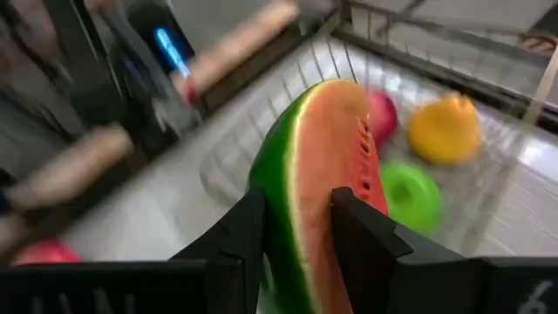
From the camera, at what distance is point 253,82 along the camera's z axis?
0.509m

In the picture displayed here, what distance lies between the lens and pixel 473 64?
0.398 m

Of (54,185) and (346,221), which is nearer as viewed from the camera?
(346,221)

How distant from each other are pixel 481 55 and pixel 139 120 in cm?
51.4

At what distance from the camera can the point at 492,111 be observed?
0.353 metres

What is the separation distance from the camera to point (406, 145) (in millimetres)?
362

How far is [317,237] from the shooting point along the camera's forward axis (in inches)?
3.52

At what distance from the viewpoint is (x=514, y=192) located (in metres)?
0.298

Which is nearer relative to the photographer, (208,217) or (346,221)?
(346,221)

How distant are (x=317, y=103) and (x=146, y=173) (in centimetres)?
42.7

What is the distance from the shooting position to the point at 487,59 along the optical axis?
396 mm

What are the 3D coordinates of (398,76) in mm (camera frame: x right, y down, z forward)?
(186, -118, 428)

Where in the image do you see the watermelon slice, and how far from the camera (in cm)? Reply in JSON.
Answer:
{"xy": [318, 187], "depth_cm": 9.7}

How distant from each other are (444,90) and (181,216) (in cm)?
41.0

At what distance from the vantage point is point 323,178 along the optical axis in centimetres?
10.0

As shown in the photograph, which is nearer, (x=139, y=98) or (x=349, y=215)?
(x=349, y=215)

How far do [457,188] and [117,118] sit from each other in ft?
1.456

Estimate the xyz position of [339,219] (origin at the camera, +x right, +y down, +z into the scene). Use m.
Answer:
(0.020, 0.021, 0.090)
